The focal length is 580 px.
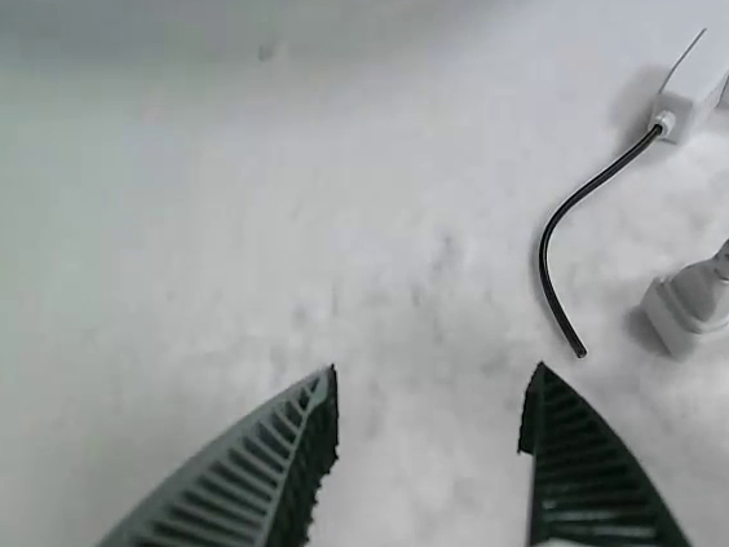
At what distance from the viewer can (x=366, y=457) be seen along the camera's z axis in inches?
8.54

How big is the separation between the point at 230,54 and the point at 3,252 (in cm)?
17.6

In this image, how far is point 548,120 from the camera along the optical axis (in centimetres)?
29.4

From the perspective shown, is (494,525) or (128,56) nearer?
(494,525)

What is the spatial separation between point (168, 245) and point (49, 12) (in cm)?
27.1

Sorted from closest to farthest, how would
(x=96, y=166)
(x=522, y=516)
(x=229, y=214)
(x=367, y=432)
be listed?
1. (x=522, y=516)
2. (x=367, y=432)
3. (x=229, y=214)
4. (x=96, y=166)

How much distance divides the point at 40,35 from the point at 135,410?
320mm

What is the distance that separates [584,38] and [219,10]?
9.40 inches

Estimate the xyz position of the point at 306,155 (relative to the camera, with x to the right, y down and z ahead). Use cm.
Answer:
(-3.0, -6.2, 30.9)

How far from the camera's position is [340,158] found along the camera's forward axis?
30.4cm

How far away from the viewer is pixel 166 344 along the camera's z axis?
0.849 ft

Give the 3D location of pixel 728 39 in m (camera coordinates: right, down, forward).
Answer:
(0.167, -0.107, 0.266)

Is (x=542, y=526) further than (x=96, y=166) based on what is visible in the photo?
No

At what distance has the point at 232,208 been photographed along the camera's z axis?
0.974 feet

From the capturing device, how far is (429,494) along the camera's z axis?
0.676 ft

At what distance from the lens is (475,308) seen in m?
0.24

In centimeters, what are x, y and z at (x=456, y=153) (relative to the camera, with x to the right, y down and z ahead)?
(4.6, -6.0, 29.2)

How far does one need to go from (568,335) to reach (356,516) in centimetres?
10.5

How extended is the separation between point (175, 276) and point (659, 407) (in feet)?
0.70

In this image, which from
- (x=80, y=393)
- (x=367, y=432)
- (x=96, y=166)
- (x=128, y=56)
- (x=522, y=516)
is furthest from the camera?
(x=128, y=56)

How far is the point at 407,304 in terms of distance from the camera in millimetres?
249

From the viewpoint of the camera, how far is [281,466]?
9.8 cm

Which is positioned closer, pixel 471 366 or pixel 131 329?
pixel 471 366
